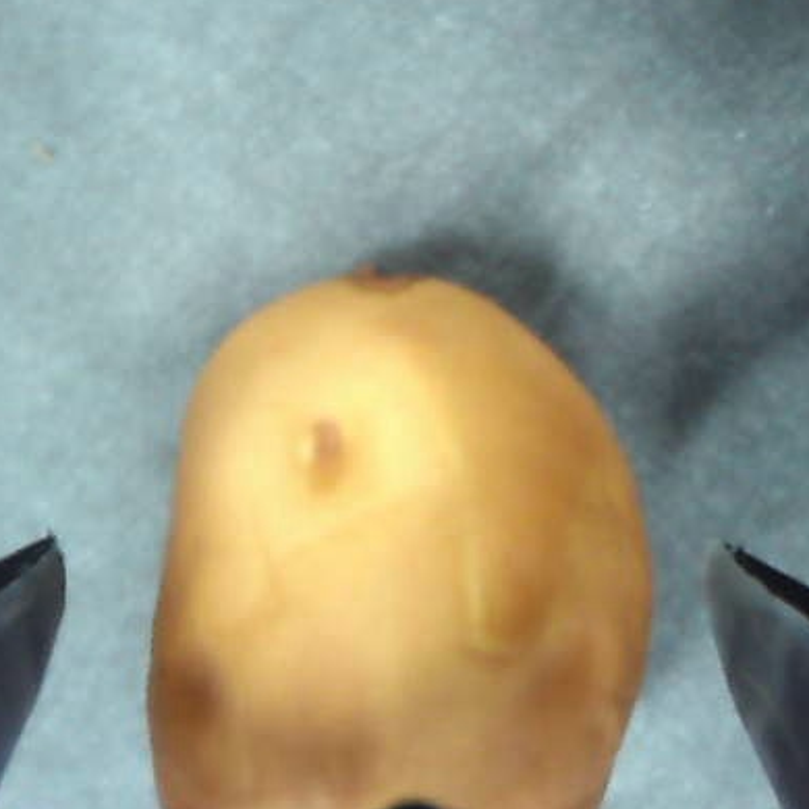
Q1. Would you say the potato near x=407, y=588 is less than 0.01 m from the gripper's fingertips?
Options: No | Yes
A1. No

